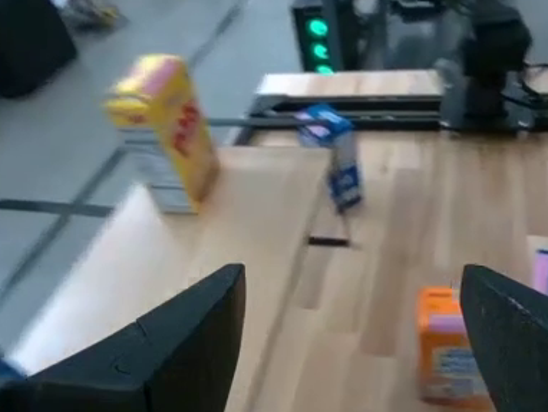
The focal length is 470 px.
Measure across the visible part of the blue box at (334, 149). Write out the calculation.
Real size ≈ 13.4 cm
Opposite edges: (311, 107), (361, 197)
Size in pixels = √((361 - 311)² + (197 - 107)²) = 103 px
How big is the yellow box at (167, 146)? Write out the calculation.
Real size ≈ 13.5 cm
Opposite edges: (136, 62), (192, 211)
Size in pixels = √((192 - 136)² + (211 - 62)²) = 159 px
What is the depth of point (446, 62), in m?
0.802
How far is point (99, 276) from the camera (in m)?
0.391
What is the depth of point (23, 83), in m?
2.922
